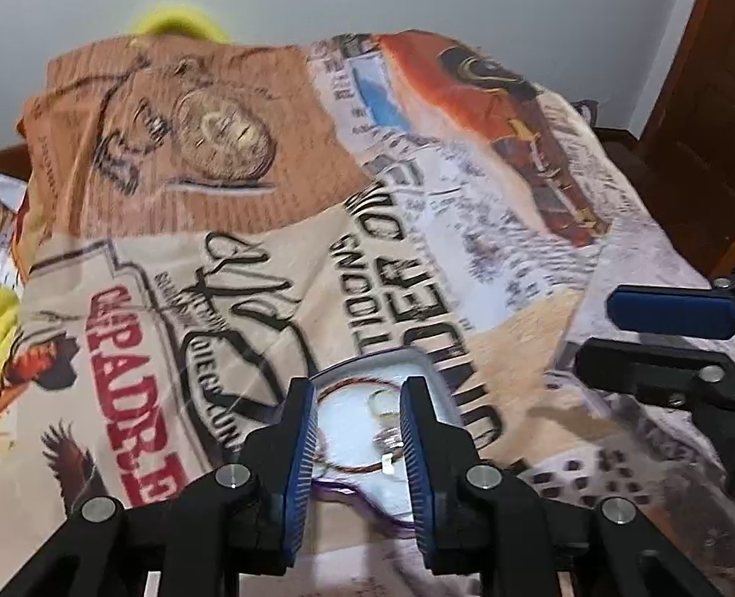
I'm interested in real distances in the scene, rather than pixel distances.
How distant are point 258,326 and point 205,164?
0.247 m

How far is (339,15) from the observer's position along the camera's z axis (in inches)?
45.33

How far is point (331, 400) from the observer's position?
237 millimetres

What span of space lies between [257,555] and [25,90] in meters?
1.475

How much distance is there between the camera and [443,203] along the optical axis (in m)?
0.389

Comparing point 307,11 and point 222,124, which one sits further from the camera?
point 307,11

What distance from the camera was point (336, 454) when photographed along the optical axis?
216mm

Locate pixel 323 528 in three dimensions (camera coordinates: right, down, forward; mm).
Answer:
(-23, 120, 211)

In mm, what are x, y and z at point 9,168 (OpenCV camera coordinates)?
(-634, -222, 576)

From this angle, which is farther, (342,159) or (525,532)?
(342,159)

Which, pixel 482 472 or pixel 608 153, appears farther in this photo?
pixel 608 153

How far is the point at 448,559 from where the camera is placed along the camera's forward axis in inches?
2.73

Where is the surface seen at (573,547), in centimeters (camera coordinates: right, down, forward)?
(3.7, 4.5, 6.5)

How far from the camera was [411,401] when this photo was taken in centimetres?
11.1

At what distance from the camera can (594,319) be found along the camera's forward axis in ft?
0.903

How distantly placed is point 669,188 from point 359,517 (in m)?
2.184

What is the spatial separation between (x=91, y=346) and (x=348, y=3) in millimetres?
1276

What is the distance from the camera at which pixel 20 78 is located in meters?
0.896

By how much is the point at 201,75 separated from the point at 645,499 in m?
0.609

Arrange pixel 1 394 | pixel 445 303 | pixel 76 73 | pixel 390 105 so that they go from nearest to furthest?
pixel 1 394 < pixel 445 303 < pixel 76 73 < pixel 390 105

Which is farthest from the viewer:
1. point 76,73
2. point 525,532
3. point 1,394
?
point 76,73

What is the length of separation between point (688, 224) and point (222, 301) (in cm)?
198.5

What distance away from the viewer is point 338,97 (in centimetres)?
60.7
